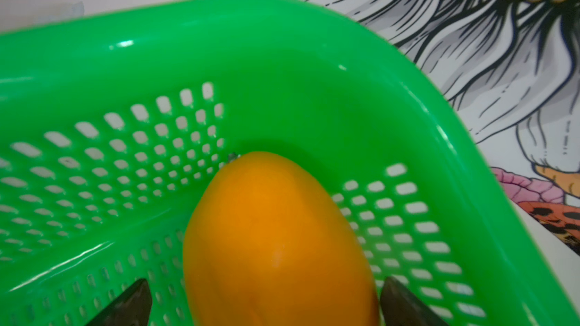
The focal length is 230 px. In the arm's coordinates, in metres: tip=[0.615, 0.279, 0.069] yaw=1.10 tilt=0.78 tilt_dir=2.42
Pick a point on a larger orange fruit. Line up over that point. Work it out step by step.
Larger orange fruit: at (254, 247)
Going straight down, the gripper lands at: (266, 288)
Offset right in the image ≈ -0.010 m
Offset up in the image ≈ 0.016 m
Image right, in the arm's axes = (cos(yaw), sin(yaw)) = (cos(1.10), sin(1.10)) = (0.454, 0.891)
Image up, in the arm's axes = (-sin(yaw), cos(yaw)) = (-0.891, 0.454)
Move = offset right × image right + offset up × image up = -0.010 × (0.454, 0.891) + 0.016 × (-0.891, 0.454) = (-0.019, -0.002) m
New position = tip + move = (0.615, 0.279) + (-0.019, -0.002) = (0.596, 0.277) m
Distance to move = √((-0.019)² + (-0.002)²) = 0.019 m
Lined up already (within 0.02 m)? 0.019 < 0.02, so yes
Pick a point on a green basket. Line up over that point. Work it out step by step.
Green basket: at (96, 115)
Going straight down, the gripper lands at: (266, 288)
Offset right in the image ≈ -0.062 m
Offset up in the image ≈ 0.053 m
Image right, in the arm's axes = (cos(yaw), sin(yaw)) = (cos(1.10), sin(1.10)) = (0.454, 0.891)
Image up, in the arm's axes = (-sin(yaw), cos(yaw)) = (-0.891, 0.454)
Move = offset right × image right + offset up × image up = -0.062 × (0.454, 0.891) + 0.053 × (-0.891, 0.454) = (-0.075, -0.031) m
New position = tip + move = (0.615, 0.279) + (-0.075, -0.031) = (0.540, 0.248) m
Distance to move = √((-0.075)² + (-0.031)²) = 0.081 m
Lined up already (within 0.02 m)? 0.081 ≥ 0.02, so no
